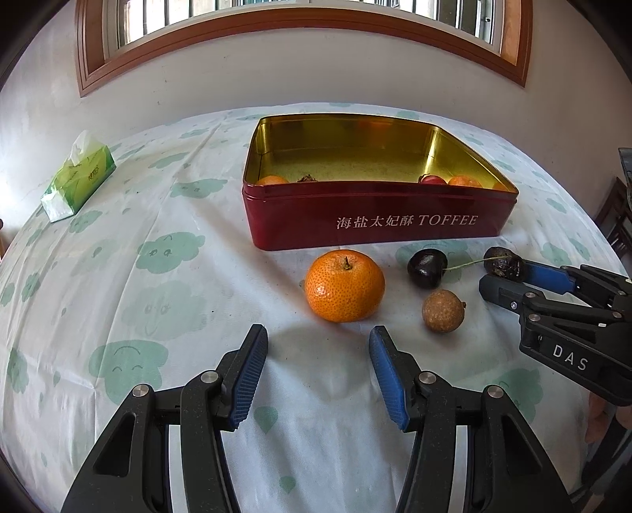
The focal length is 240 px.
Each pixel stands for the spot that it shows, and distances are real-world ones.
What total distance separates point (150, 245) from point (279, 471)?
0.19 metres

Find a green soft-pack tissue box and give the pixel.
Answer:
(79, 180)

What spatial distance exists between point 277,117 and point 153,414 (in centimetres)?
29.3

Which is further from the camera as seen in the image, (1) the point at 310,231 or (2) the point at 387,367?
(1) the point at 310,231

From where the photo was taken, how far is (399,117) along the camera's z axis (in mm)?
439

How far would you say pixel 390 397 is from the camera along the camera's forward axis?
7.9cm

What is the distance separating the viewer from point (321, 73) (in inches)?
19.66

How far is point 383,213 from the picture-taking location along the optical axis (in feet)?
0.51

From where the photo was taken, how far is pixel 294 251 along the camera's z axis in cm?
16.9

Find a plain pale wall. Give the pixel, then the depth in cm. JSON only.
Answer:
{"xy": [316, 79], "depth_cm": 51.3}

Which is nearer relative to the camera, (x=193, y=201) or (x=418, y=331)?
(x=418, y=331)

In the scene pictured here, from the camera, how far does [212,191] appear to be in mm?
221

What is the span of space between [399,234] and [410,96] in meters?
0.65

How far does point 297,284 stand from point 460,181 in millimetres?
180

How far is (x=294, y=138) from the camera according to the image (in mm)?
269

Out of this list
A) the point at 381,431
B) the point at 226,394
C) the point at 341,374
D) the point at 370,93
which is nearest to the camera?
the point at 226,394

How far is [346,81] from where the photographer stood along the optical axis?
0.52m

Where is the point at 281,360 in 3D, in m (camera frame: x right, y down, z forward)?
(-0.019, 0.048, 0.118)

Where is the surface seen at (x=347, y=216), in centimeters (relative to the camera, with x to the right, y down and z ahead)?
(1.9, -3.3, 15.4)
